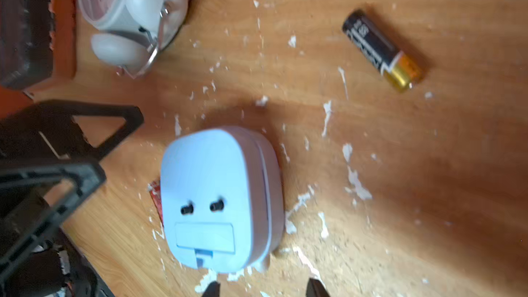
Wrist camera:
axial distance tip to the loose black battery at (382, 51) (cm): 7.2
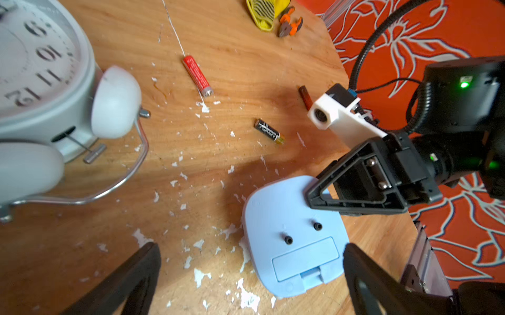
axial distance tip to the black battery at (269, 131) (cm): 17.4
